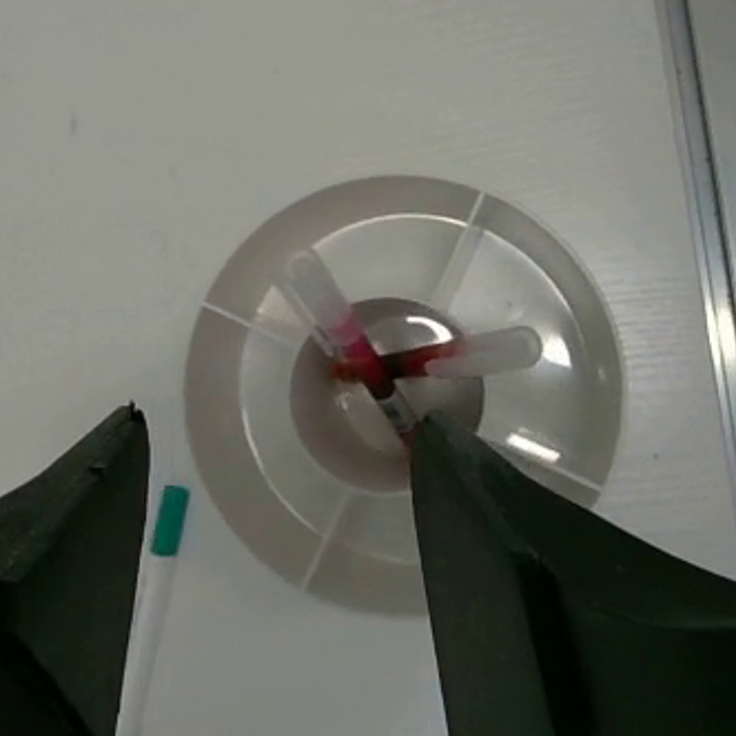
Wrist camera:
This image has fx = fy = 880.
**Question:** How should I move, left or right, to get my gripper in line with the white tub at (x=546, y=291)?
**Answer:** right

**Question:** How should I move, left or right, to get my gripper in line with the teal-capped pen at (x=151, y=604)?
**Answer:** left

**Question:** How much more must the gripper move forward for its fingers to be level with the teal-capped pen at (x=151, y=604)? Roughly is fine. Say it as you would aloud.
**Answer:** seven centimetres

